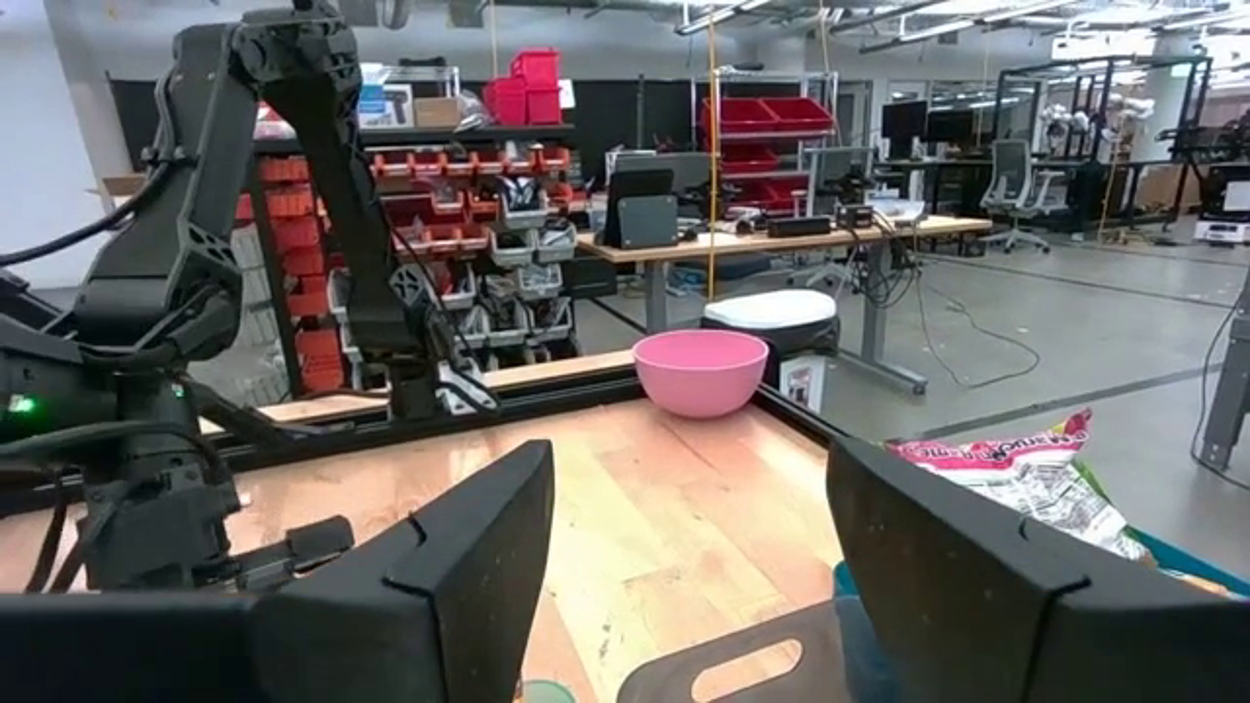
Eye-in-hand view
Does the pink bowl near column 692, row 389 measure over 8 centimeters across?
yes
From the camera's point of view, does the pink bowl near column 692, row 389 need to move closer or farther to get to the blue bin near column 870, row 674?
closer
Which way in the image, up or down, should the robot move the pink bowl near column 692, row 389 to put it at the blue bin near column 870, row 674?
down
